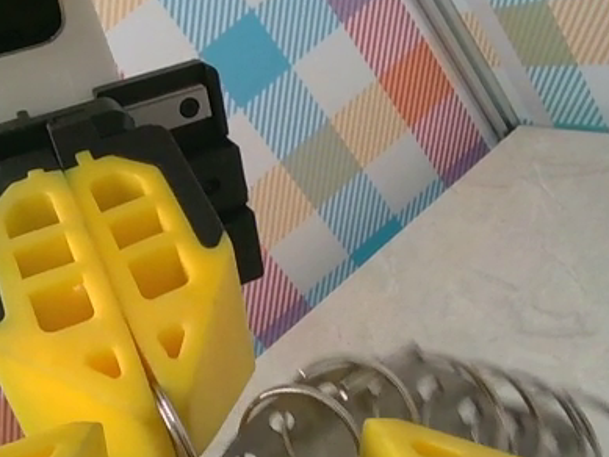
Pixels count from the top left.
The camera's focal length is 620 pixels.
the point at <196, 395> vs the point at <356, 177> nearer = the point at <196, 395>
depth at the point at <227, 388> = 0.113 m
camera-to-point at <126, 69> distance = 0.713 m
